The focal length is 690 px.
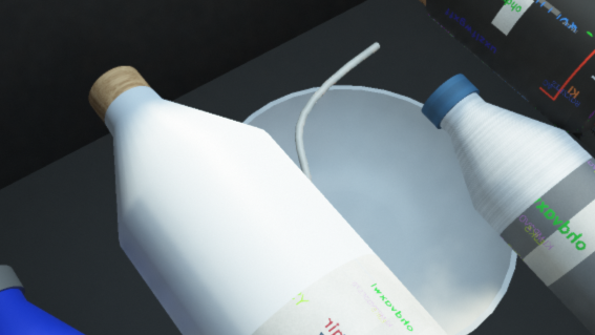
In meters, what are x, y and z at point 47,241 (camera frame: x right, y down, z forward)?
(-0.149, 0.044, 0.399)

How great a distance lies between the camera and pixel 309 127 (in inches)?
17.25

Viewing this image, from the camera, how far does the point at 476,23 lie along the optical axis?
0.37m

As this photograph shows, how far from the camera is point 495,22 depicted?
1.184 feet

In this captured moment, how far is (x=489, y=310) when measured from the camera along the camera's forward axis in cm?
36.0

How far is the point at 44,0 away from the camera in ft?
1.09

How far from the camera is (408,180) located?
442 mm

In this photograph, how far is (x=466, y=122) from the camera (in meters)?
0.37

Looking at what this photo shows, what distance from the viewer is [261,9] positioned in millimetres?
461

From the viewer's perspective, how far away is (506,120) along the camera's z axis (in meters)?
0.36
